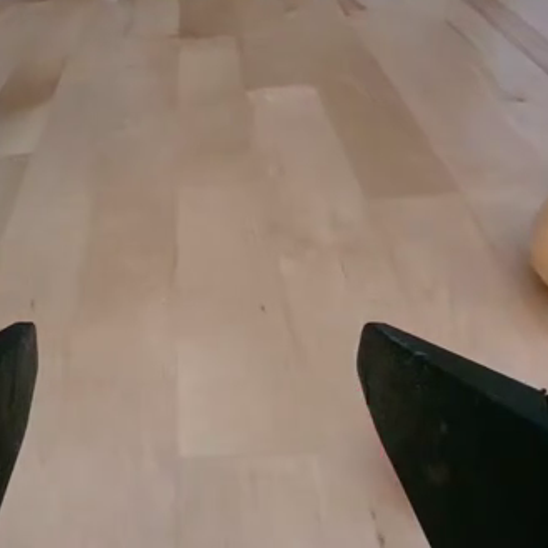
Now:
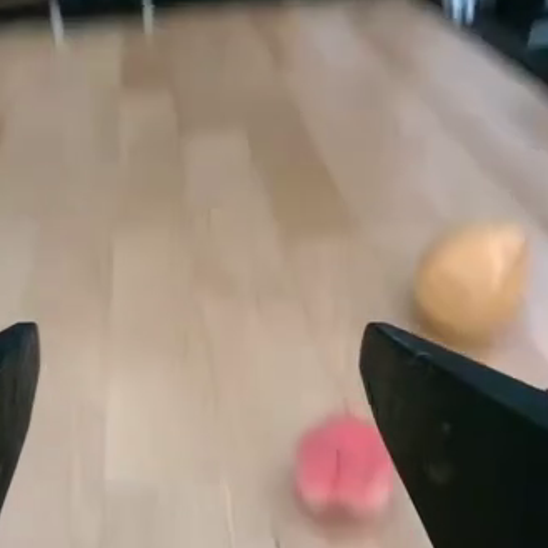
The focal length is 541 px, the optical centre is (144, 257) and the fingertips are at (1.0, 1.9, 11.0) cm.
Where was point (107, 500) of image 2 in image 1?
[181, 474]
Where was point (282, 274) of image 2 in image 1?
[369, 235]
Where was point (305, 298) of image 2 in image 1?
[397, 263]
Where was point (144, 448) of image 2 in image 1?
[219, 420]
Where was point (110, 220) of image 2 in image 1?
[171, 176]
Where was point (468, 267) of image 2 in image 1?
out of view
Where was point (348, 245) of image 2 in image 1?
[446, 204]
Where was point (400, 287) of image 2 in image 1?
[511, 250]
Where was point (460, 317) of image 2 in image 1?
out of view
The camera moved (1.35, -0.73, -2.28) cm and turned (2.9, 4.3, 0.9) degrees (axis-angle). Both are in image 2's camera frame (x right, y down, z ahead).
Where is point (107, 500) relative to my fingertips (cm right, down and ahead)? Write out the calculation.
Match in image 1: (181, 474)
Lens distortion: small
Corrected for the turn = (181, 474) rotated by (-2.9, -4.3, -0.9) degrees = (144, 506)
Parallax in x = 144 − 107 = 37 px
Pixels from centre = 144 − 144 = 0 px
Depth = (focal length × move right − pixels from centre × move ahead) ÷ parallax = (541 × 1.35 − 0 × (-2.28)) ÷ 37 = (730.35 − 0) ÷ 37 = 730.35 ÷ 37 = 19.7 cm
Right of the camera = (x − centre x) × depth ÷ focal length = (107 − 144) × 19.7 ÷ 541 = -1.3 cm
Down from the camera = (y − centre y) × depth ÷ focal length = (500 − 257) × 19.7 ÷ 541 = 8.8 cm
From the fingertips = (right, down, depth) − fingertips = (-1.3, 8.8, 19.7) − (1.0, 1.9, 11.0) = (-2.3, 6.9, 8.7) cm
Between the fingers? no
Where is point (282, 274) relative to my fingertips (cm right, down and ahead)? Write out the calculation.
Match in image 1: (369, 235)
Lens distortion: small
Corrected for the turn = (369, 235) rotated by (-2.9, -4.3, -0.9) degrees = (322, 260)
Parallax in x = 322 − 282 = 40 px
Pixels from centre = 322 − 144 = 178 px
Depth = (focal length × move right − pixels from centre × move ahead) ÷ parallax = (541 × 1.35 − 178 × (-2.28)) ÷ 40 = (730.35 − (-405.84)) ÷ 40 = 1136.19 ÷ 40 = 28.4 cm
Right of the camera = (x − centre x) × depth ÷ focal length = (282 − 144) × 28.4 ÷ 541 = 7.2 cm
Down from the camera = (y − centre y) × depth ÷ focal length = (274 − 257) × 28.4 ÷ 541 = 0.9 cm
From the fingertips = (right, down, depth) − fingertips = (7.2, 0.9, 28.4) − (1.0, 1.9, 11.0) = (6.2, -1.0, 17.4) cm
Between the fingers? no
